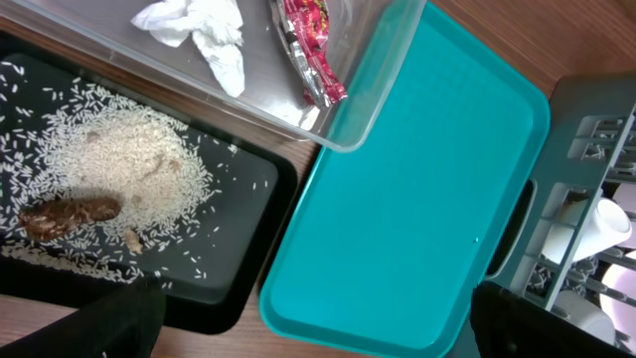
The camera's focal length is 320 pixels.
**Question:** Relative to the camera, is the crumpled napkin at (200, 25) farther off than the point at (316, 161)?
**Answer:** nope

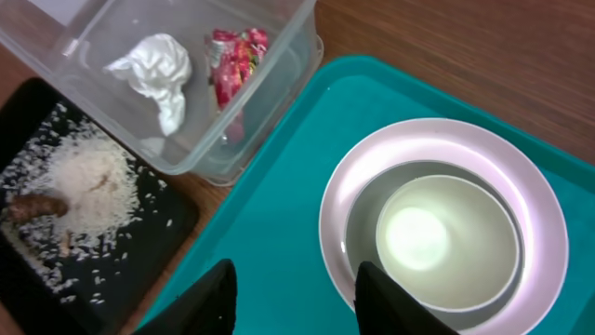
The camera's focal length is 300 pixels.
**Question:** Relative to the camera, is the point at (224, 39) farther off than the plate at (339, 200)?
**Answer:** yep

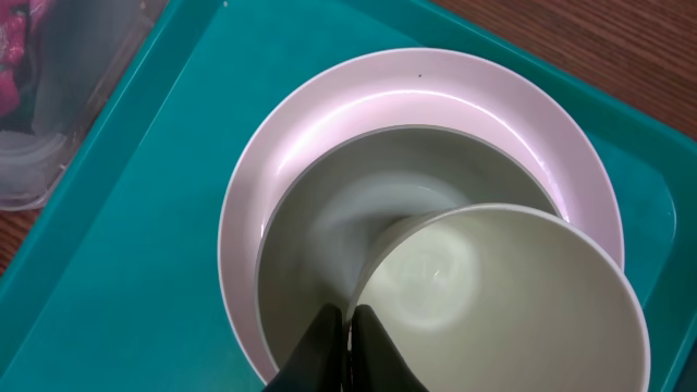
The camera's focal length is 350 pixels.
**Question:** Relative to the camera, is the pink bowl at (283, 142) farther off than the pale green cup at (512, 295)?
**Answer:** yep

